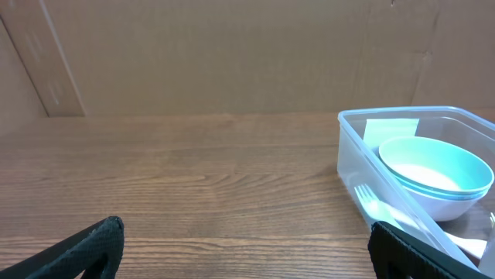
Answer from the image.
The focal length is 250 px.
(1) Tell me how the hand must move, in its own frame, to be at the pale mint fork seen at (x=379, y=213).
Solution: Right: 14.5 cm, then down: 12.1 cm, then forward: 14.1 cm.
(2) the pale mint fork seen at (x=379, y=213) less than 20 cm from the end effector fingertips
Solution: No.
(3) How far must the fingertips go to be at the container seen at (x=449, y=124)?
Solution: 40.4 cm.
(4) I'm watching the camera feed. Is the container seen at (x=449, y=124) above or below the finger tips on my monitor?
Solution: Above.
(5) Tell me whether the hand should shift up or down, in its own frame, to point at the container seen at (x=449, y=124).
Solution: Down.
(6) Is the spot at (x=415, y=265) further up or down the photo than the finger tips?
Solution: Down.
